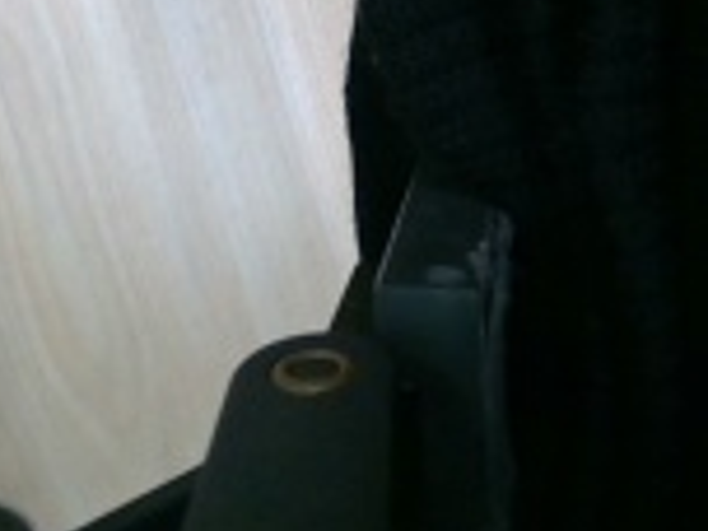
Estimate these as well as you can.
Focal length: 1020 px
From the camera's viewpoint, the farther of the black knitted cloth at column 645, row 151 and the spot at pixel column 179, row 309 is the spot at pixel column 179, row 309.
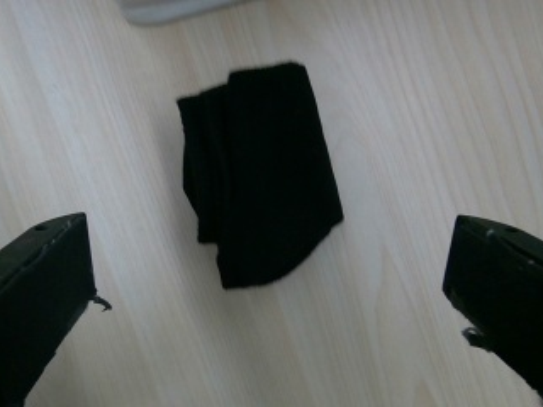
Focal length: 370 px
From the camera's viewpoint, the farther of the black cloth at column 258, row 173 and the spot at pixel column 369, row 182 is the spot at pixel column 369, row 182.
